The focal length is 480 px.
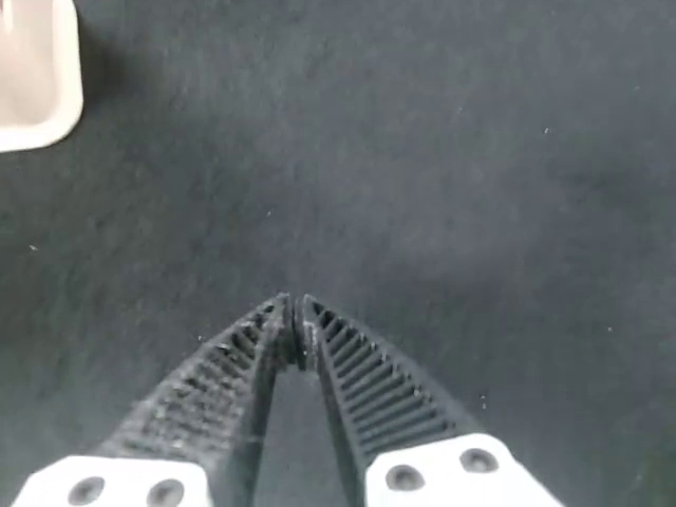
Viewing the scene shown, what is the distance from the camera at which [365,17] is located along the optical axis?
209 millimetres

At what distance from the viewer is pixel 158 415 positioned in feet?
0.292

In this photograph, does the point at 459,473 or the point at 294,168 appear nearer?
the point at 459,473

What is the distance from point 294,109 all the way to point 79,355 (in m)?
0.123

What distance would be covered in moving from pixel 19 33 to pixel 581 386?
0.233 metres

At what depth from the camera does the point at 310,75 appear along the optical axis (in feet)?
0.660

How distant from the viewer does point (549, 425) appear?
176mm

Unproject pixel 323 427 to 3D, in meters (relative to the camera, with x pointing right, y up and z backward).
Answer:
(-0.003, -0.064, -0.170)

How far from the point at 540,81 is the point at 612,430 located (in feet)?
0.469

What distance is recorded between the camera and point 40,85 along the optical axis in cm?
17.3

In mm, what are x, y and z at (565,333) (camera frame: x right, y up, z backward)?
(89, -33, -184)

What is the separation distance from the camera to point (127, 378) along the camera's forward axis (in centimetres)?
17.0

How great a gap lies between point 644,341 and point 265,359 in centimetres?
15.6

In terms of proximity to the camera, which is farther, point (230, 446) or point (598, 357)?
point (598, 357)

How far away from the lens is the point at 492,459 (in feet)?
0.261

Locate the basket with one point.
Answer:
(32, 86)

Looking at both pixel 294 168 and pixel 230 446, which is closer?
pixel 230 446

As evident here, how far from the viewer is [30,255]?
177 mm
